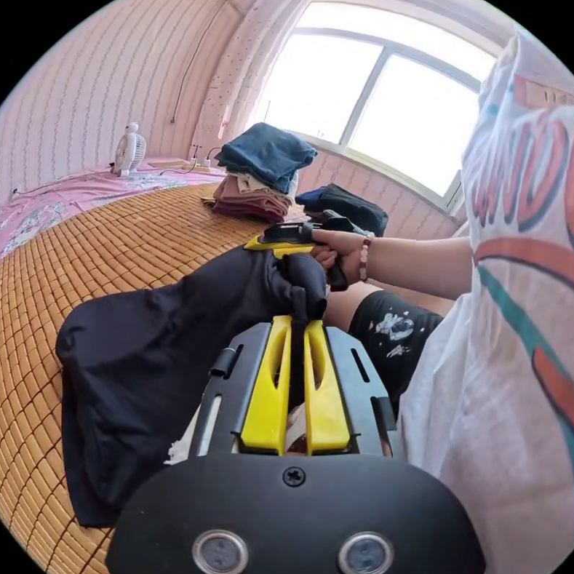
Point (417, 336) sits 23 cm from the camera.
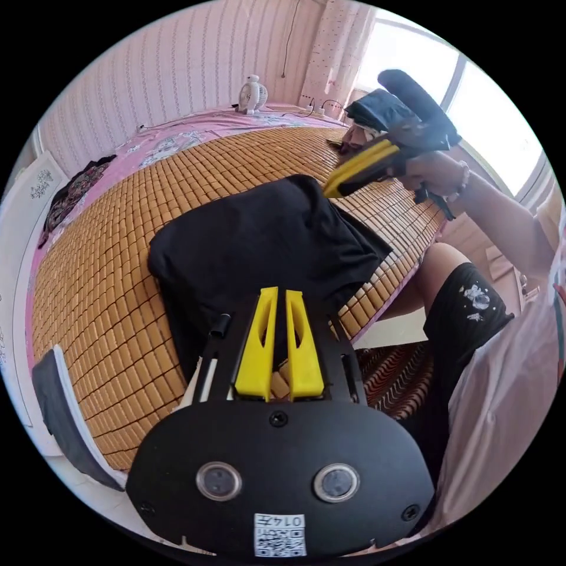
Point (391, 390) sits 25 cm from the camera.
